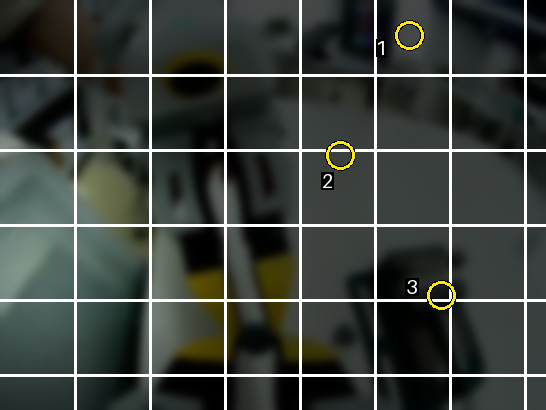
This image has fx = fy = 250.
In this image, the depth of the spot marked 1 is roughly 3216 mm.
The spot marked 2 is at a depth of 403 mm.
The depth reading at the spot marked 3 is 167 mm.
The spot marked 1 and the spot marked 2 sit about 4759 mm from each other.
